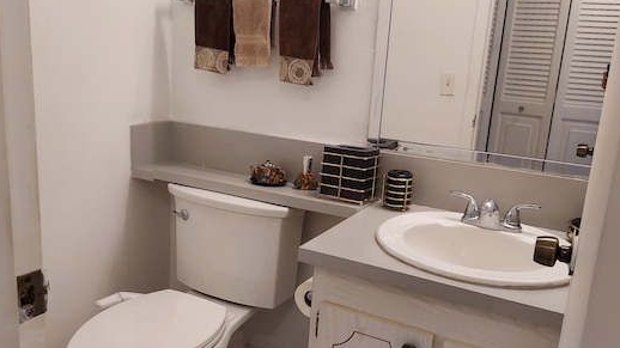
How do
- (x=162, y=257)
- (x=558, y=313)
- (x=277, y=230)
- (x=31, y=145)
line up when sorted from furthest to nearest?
(x=162, y=257)
(x=277, y=230)
(x=558, y=313)
(x=31, y=145)

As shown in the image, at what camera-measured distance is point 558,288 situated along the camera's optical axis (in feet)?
3.66

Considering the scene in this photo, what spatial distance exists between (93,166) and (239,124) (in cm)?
51

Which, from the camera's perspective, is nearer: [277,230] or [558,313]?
[558,313]

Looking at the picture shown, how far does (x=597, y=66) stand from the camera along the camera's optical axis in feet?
4.55

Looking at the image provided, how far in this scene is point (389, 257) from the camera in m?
1.22

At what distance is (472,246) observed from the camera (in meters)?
1.43

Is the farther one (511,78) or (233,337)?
(233,337)

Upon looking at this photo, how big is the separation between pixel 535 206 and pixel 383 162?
462 mm

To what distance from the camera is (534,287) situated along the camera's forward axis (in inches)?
43.4

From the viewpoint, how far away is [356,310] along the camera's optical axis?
1.26m

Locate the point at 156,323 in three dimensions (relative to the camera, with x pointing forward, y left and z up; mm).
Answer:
(1557, 441, -429)

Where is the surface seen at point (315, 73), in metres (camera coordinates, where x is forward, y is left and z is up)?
(1.71, -0.02, 0.31)

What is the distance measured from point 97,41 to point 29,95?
1266 mm

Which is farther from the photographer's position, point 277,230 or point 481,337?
point 277,230

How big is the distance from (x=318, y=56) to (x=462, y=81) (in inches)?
17.3

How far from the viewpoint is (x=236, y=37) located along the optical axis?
1792mm

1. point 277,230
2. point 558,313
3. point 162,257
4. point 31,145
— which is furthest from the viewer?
point 162,257

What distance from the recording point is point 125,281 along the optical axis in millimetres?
2018

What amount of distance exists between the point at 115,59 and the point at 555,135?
1388 mm

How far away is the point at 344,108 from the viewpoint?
5.70ft

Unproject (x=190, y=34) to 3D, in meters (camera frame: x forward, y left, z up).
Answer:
(1.97, 0.43, 0.50)

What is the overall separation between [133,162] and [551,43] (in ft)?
4.60
